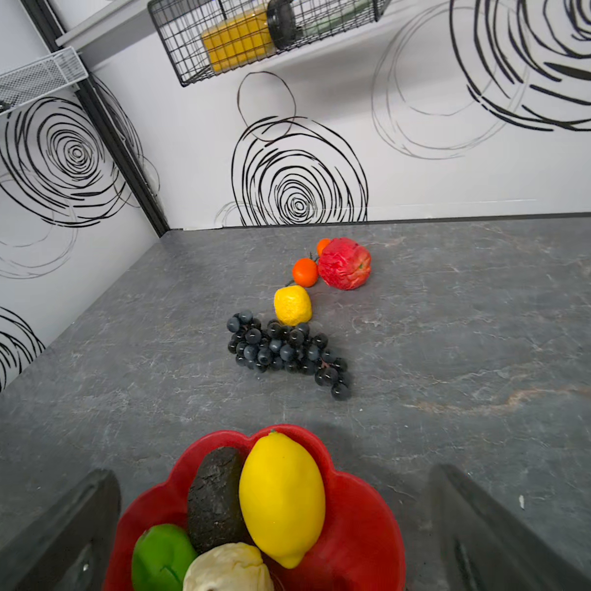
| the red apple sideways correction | right by 9.9cm |
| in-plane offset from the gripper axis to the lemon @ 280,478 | right by 0.5cm and down by 14.8cm |
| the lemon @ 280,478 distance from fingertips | 18.3cm |
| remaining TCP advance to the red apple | 37.0cm |
